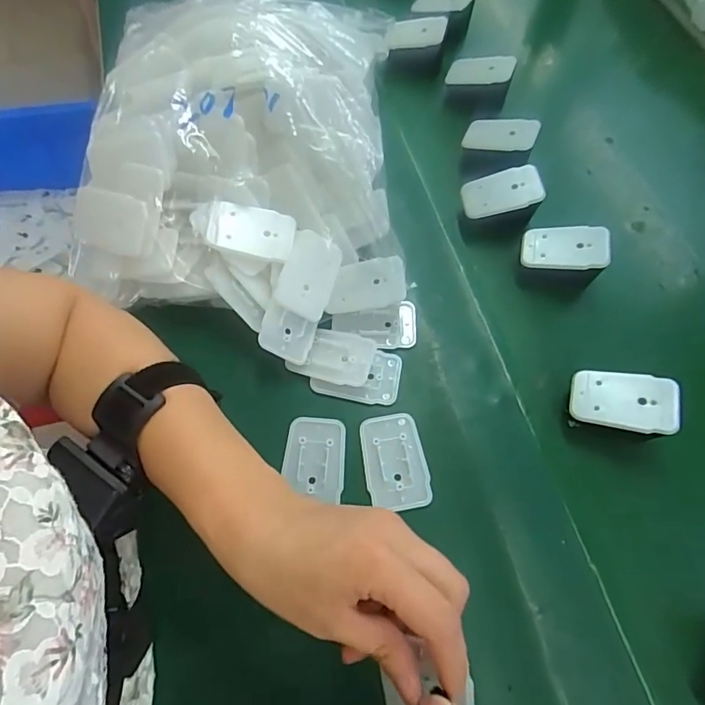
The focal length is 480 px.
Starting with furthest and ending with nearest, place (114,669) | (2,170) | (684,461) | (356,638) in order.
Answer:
(2,170) > (684,461) > (114,669) > (356,638)

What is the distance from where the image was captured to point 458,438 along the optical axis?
364mm

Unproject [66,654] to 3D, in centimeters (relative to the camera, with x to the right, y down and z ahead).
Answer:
(-11.2, 11.8, 18.7)

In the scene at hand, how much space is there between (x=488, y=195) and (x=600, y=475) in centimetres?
25.2

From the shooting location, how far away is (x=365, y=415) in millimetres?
371

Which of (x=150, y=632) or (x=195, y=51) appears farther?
(x=195, y=51)

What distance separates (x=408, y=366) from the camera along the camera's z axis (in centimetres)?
38.3

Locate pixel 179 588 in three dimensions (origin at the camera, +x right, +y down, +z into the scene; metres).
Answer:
(-0.115, 0.157, 0.317)

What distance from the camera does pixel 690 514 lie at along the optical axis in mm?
349

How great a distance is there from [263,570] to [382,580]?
54mm

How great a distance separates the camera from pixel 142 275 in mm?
371

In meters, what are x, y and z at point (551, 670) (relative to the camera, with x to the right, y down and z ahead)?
(0.124, 0.197, 0.296)

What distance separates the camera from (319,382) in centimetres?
37.6

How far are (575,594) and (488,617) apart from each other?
0.201ft

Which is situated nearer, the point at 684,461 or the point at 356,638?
the point at 356,638

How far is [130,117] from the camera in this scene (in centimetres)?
37.1

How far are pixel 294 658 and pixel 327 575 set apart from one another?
143mm

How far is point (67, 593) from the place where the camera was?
19.6cm

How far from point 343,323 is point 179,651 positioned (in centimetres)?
25.6

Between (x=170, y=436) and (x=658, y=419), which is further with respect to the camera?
(x=658, y=419)

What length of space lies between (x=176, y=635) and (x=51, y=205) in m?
0.661

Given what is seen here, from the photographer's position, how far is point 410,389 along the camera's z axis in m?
0.376

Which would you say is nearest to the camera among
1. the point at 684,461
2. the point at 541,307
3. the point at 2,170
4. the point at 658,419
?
the point at 658,419
